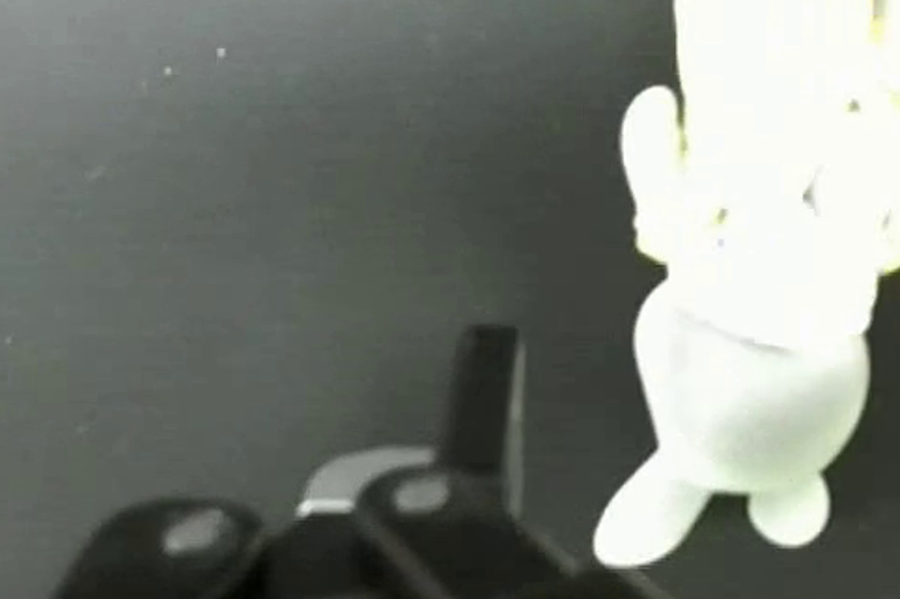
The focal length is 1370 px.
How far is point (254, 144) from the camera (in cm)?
21.2
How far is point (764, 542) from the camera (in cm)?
23.2
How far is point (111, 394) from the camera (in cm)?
22.8
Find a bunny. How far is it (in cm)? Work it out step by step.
Pixel: (772, 221)
Edge pixels: (631, 198), (877, 285)
Size in pixels = sqrt((877 - 631)^2 + (285 - 198)^2) = 261 px
Actual size: about 3.9 cm
Depth = focal length * actual size / size in pixels = 1370 * 3.9 / 261 = 20.5 cm
